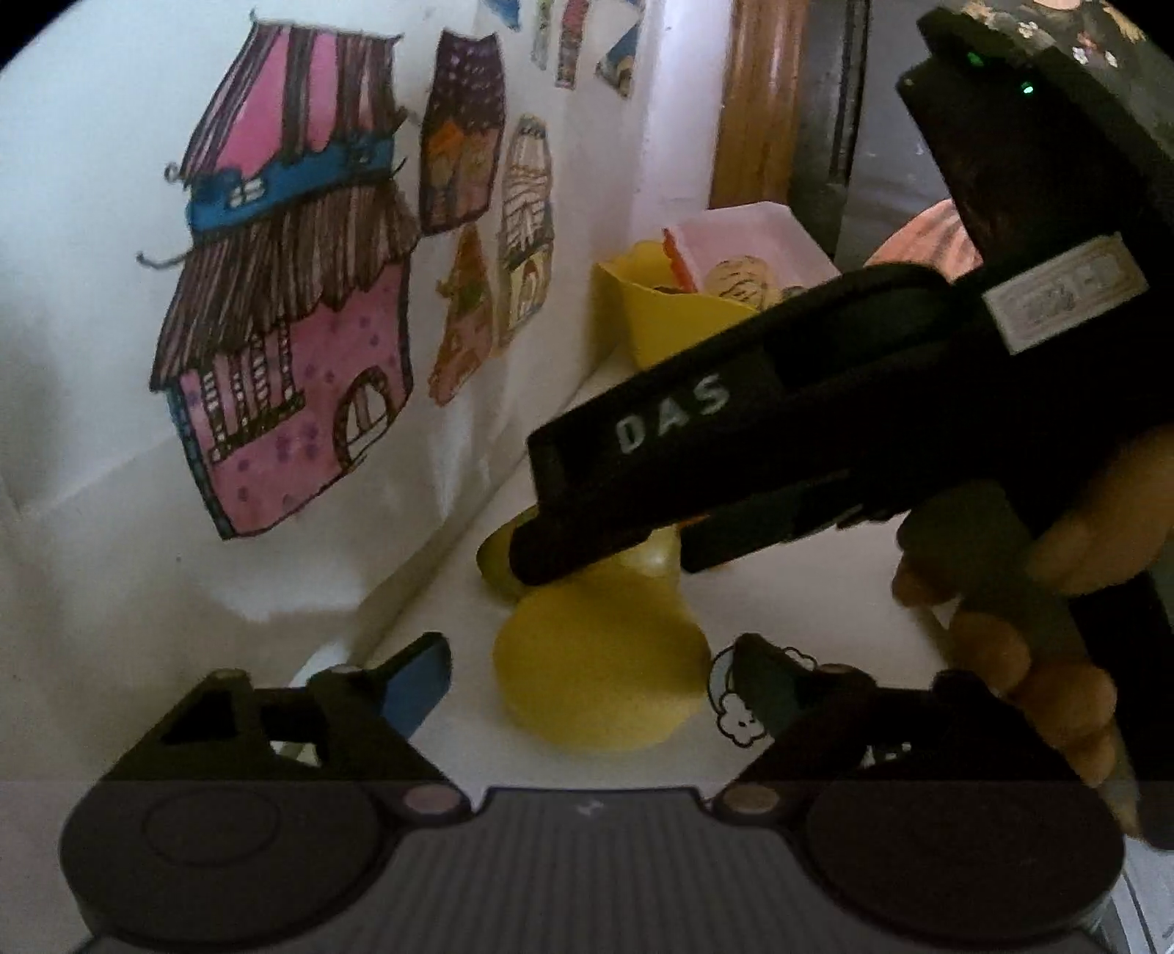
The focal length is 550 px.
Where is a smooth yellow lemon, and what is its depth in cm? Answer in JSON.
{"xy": [600, 676], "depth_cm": 12.9}
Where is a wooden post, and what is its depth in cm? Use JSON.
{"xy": [762, 102], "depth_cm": 38.1}
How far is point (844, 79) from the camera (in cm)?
48.6
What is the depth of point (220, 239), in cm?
7.3
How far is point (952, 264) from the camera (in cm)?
57.4
